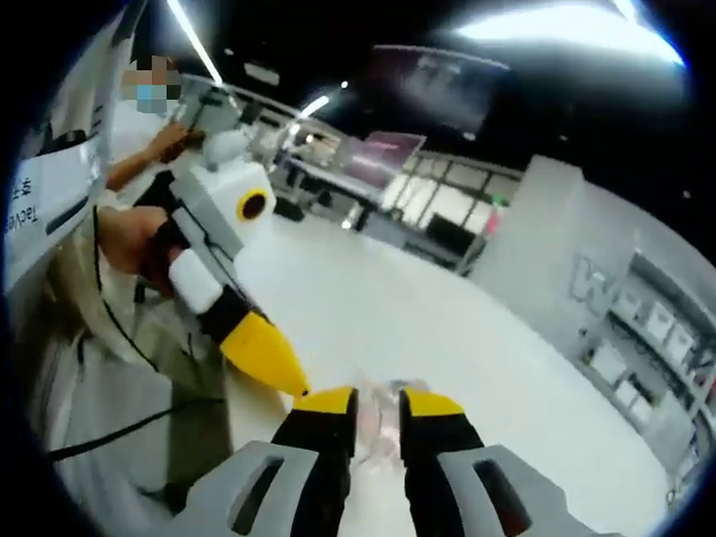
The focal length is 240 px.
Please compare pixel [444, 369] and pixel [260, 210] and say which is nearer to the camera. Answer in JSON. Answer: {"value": "pixel [260, 210]"}
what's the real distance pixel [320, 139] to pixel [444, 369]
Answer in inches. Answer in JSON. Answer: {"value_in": 215.7}
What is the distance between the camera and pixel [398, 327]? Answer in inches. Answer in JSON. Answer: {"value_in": 11.8}
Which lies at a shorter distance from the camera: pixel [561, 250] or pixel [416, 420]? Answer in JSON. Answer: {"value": "pixel [416, 420]"}
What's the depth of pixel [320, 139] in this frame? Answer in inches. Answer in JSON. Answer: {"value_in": 186.8}
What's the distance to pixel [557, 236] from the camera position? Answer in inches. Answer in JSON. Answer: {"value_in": 79.6}
